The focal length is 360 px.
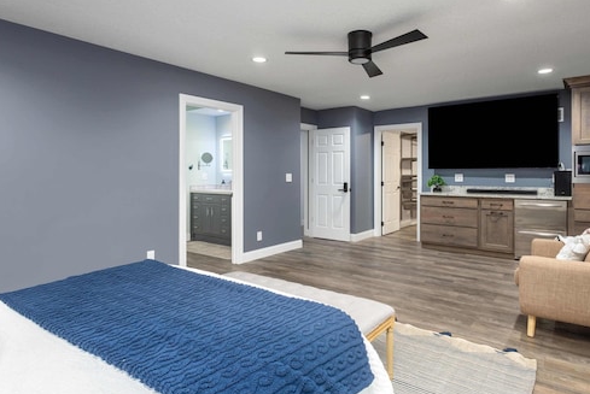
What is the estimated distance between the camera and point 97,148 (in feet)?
11.4

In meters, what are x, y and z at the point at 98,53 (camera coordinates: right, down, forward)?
(-1.84, -1.36, 3.44)

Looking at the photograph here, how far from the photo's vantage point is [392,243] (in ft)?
20.1

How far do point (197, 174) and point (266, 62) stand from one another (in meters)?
3.95

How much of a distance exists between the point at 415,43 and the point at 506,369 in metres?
2.67

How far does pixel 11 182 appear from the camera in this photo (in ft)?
9.95

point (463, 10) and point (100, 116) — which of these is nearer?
point (463, 10)

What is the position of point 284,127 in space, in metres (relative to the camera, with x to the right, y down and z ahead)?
(-0.15, -1.08, 5.45)

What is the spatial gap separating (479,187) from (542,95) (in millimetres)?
1650

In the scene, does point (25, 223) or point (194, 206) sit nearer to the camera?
point (25, 223)

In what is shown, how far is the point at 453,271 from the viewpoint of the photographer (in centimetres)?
437

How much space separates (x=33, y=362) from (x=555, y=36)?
4039 millimetres

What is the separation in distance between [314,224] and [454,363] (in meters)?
4.71

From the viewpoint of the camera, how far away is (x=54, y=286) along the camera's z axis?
6.53 feet

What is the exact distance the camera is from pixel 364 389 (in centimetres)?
139

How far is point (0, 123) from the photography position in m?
2.96

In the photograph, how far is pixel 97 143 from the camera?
137 inches

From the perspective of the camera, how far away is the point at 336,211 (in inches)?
259

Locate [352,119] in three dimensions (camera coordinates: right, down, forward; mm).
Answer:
(1053, -1393, 6258)

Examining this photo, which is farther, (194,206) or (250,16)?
(194,206)

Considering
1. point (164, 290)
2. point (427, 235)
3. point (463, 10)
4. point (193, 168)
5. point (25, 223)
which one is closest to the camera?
point (164, 290)

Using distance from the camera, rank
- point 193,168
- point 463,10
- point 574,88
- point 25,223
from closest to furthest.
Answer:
1. point 463,10
2. point 25,223
3. point 574,88
4. point 193,168

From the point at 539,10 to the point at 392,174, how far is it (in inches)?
193
